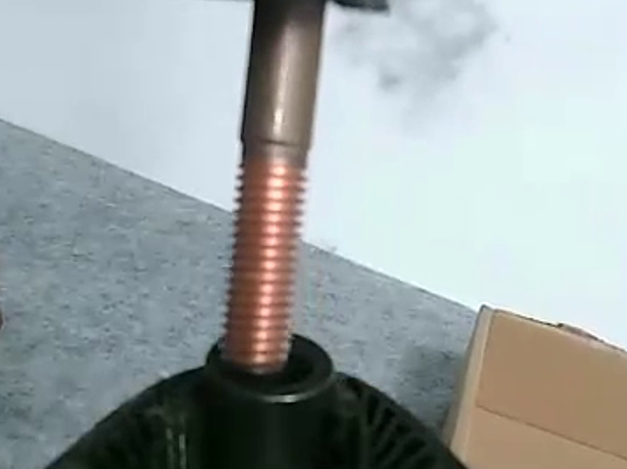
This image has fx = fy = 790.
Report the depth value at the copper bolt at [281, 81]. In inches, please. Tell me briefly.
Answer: The copper bolt at [281, 81] is at a depth of 4.0 in.
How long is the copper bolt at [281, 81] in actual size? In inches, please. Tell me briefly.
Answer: Judging from the image, the copper bolt at [281, 81] is about 1.9 in long.
